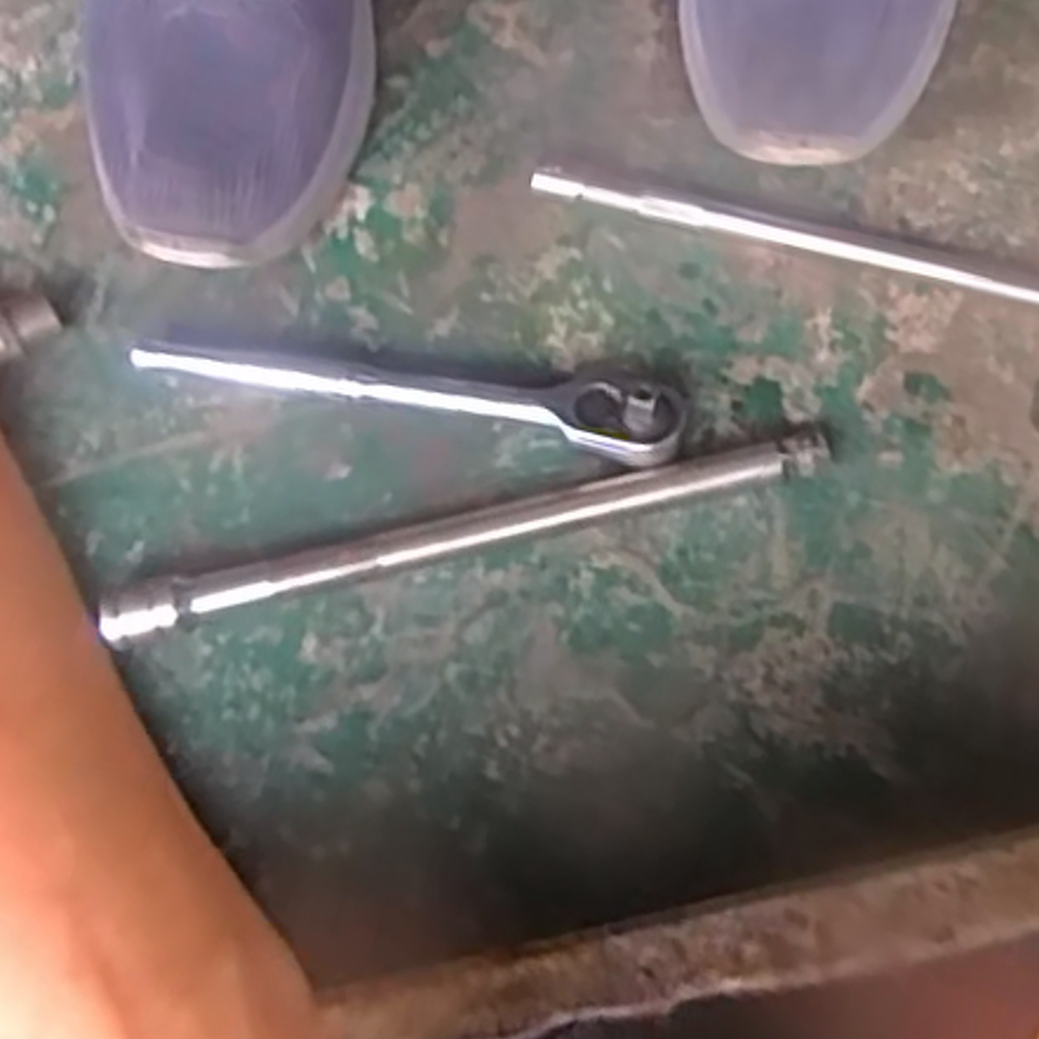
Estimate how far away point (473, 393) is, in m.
0.457
